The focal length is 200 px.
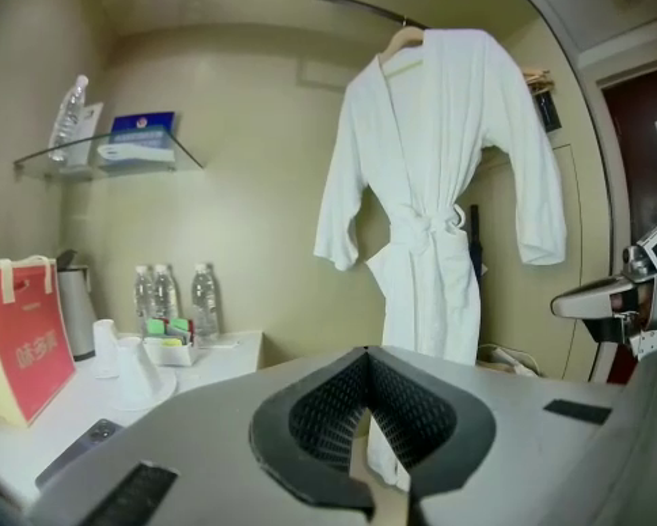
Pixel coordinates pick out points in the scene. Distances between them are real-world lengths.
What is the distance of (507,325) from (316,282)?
78.7 cm

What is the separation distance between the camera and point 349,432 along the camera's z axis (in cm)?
9.4

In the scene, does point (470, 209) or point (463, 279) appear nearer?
point (463, 279)

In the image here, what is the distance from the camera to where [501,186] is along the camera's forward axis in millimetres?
607

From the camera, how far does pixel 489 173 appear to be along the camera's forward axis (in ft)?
2.14

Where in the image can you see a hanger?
[403,37]

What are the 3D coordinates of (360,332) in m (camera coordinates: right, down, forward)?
(0.104, 0.239, 0.685)

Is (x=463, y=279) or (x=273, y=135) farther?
(x=273, y=135)

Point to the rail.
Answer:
[348,2]

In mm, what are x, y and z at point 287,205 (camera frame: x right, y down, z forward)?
(-126, -168, 601)

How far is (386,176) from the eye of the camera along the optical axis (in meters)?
0.46

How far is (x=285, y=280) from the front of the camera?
2.030 ft

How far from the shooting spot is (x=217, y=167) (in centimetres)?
54.7

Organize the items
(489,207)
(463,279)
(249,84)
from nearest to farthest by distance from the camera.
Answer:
(463,279), (249,84), (489,207)

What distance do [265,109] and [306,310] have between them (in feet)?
2.14

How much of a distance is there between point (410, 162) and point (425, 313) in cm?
33.4

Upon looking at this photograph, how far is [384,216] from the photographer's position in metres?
0.67

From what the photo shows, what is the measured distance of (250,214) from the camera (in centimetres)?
58.1

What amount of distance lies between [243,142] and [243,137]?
0.046 feet
